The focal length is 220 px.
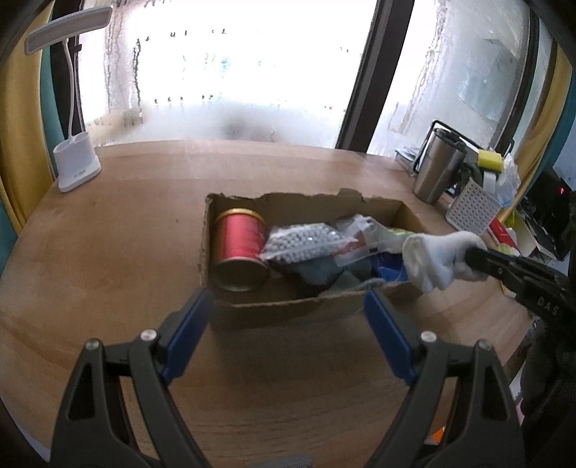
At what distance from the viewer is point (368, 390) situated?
167 millimetres

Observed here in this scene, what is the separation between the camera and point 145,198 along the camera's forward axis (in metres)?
0.284

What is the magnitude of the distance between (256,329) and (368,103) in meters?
0.550

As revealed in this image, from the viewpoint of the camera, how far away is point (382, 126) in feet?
1.732

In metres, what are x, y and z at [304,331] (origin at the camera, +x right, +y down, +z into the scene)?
(0.015, 0.097, 0.203)

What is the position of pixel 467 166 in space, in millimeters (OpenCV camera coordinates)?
(372, -140, 334)

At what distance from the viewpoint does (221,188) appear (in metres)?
0.334

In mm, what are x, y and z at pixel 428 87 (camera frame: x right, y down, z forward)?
(403, -423, 442)

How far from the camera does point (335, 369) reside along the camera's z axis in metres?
0.180

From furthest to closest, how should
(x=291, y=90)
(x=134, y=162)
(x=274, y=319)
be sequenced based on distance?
1. (x=291, y=90)
2. (x=134, y=162)
3. (x=274, y=319)

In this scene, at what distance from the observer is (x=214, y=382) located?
0.500ft

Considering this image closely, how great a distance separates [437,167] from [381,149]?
0.787 ft

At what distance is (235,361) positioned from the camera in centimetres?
17.0

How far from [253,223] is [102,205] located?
0.874 feet

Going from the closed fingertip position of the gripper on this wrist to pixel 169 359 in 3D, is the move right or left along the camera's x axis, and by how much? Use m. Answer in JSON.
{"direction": "left", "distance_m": 0.042}

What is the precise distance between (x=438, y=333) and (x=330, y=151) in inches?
17.93

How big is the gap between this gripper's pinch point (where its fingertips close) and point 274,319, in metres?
0.062

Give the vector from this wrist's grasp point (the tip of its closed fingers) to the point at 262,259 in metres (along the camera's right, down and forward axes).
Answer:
(-0.022, -0.013, 0.056)

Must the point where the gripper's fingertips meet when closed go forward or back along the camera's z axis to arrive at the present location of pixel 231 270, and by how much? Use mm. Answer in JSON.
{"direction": "forward", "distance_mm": 54}

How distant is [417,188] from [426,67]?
37.2 centimetres

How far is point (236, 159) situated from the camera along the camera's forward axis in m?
0.403

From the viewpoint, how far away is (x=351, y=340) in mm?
204

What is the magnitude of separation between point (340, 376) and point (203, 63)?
0.595m

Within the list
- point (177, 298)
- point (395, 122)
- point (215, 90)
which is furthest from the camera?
point (395, 122)

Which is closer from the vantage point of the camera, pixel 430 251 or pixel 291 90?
pixel 430 251

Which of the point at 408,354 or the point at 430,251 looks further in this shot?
the point at 430,251
